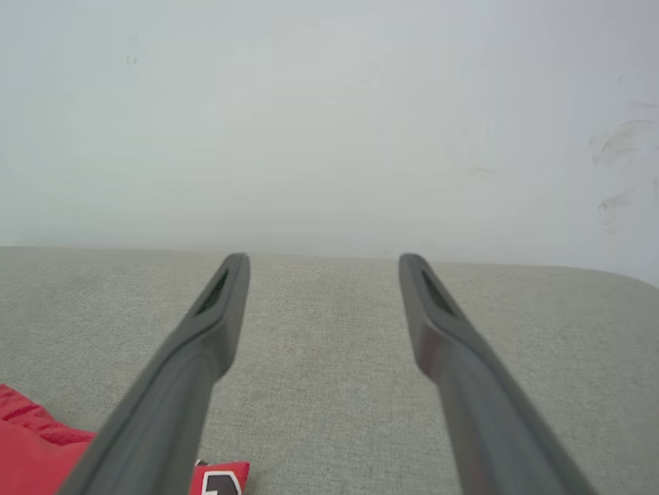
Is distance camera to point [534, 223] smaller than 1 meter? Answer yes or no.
Yes.
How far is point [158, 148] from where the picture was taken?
Roughly 0.650 meters.
